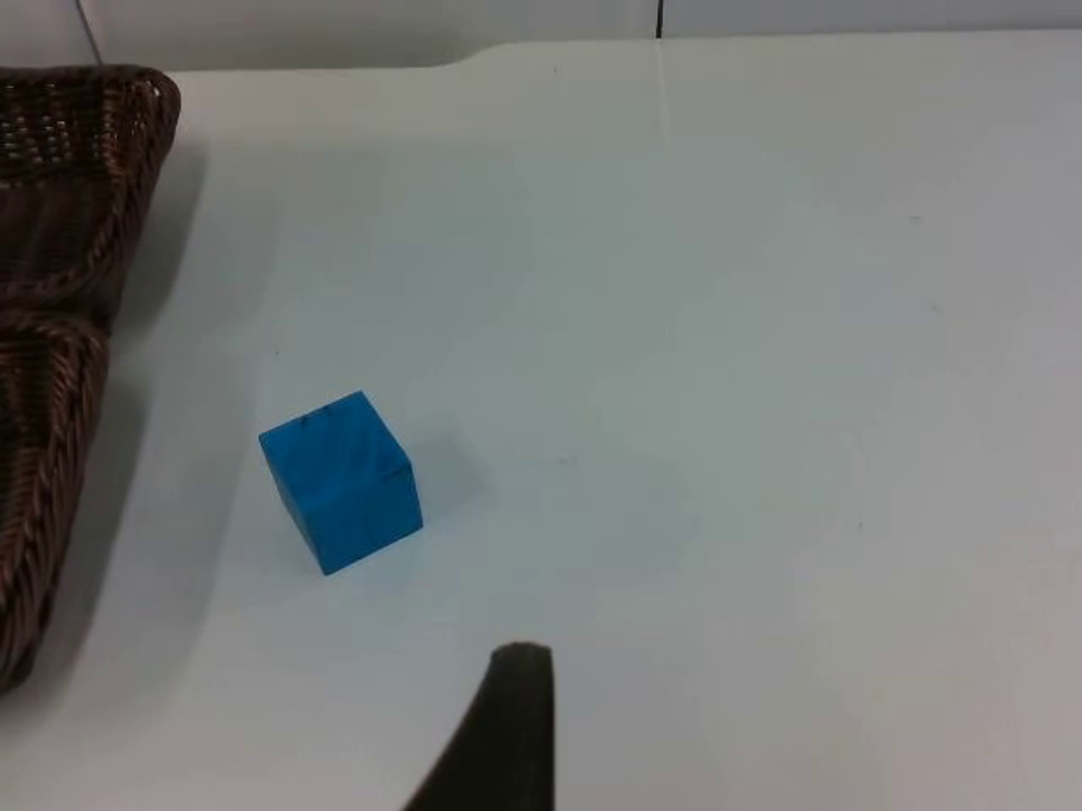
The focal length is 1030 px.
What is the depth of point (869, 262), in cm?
57.1
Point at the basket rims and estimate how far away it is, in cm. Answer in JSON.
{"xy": [68, 222], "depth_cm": 58.4}
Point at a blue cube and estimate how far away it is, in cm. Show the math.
Location: (340, 482)
Edges: (311, 411), (380, 548)
Span in the image = √((380 - 311)² + (548 - 411)²) = 153 px
Physical span ≈ 6.8 cm
Distance from the camera = focal length × physical span / span in the image = 1030 × 6.8 / 153 = 45.8 cm
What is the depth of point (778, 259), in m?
0.575
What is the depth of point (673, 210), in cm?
60.5
